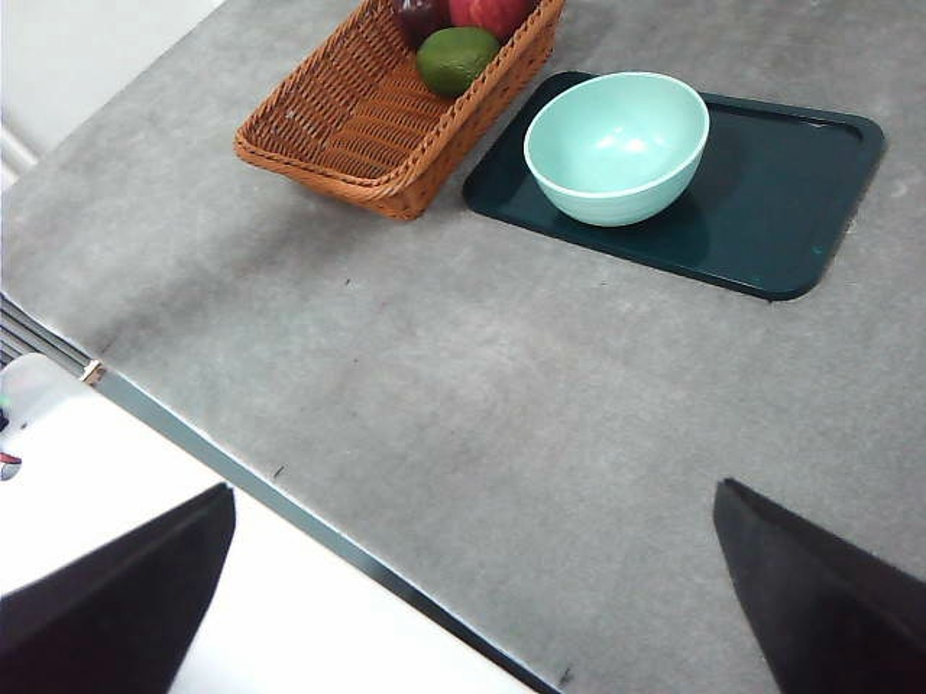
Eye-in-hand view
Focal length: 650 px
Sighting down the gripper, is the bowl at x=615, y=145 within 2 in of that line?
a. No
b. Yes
a.
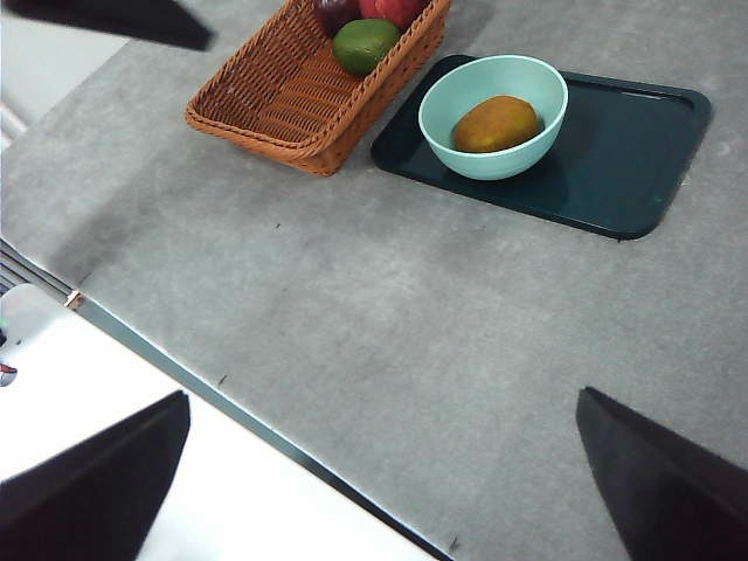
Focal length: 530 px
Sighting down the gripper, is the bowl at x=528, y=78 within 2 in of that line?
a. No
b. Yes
a.
